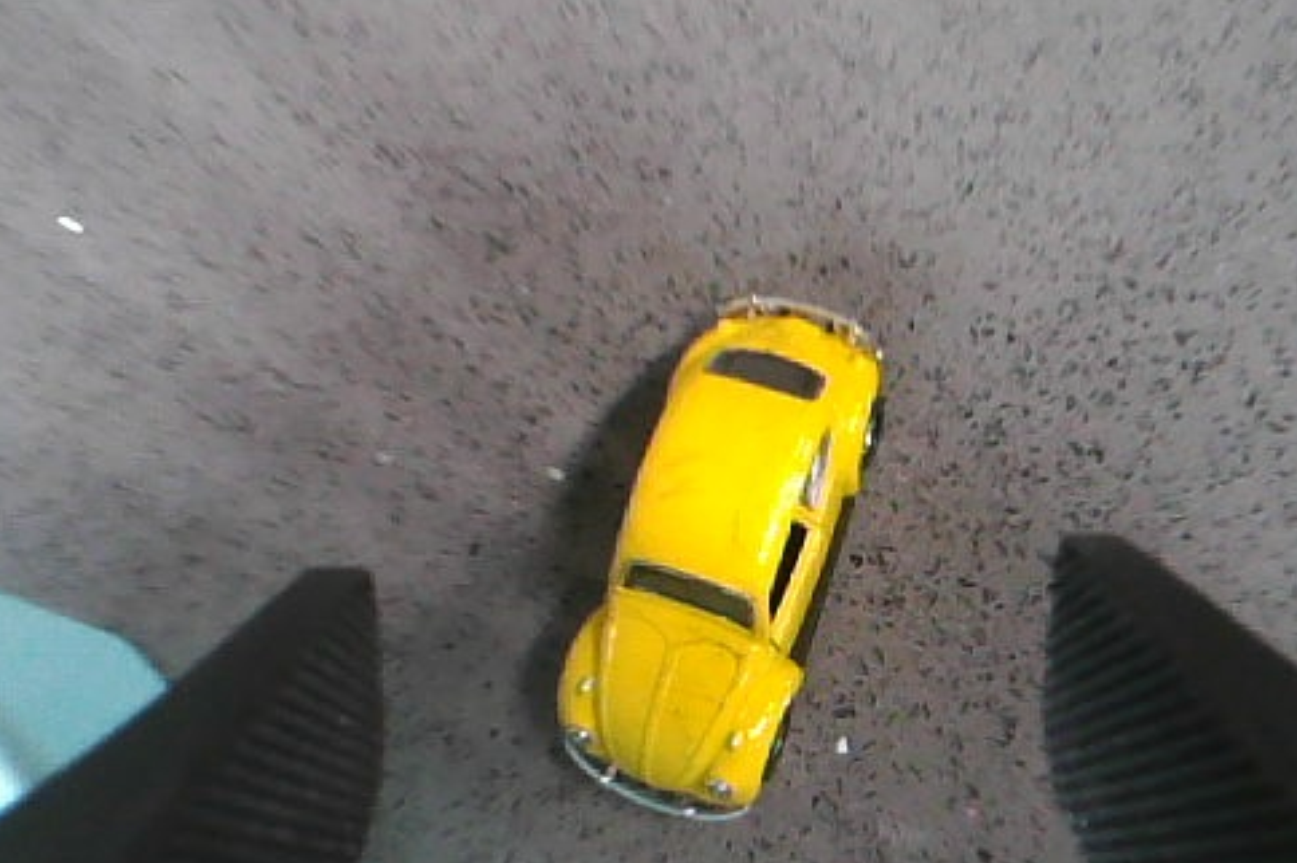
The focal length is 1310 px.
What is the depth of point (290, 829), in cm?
9.3
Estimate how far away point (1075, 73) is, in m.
0.35
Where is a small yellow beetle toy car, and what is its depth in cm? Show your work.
Position in the image: (722, 558)
Edges: (621, 521), (817, 586)
Apparent size = sqrt((817 - 621)**2 + (586 - 521)**2) = 206 px
True size ~ 4.5 cm
Distance from the camera = focal length * true size / apparent size = 1310 * 4.5 / 206 = 28.6 cm
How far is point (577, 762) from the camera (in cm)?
30.3
